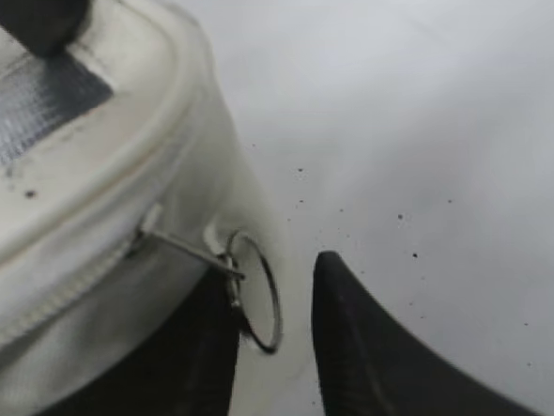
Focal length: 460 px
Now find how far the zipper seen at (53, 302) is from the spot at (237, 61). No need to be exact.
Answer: I get 25 cm.
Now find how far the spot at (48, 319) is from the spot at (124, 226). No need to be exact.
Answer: I get 2 cm.
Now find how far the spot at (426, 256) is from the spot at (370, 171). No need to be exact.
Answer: I get 5 cm.
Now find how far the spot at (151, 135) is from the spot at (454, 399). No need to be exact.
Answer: I get 6 cm.
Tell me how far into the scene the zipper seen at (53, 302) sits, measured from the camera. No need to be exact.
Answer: 7 cm.
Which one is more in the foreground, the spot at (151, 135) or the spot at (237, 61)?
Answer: The spot at (151, 135) is in front.
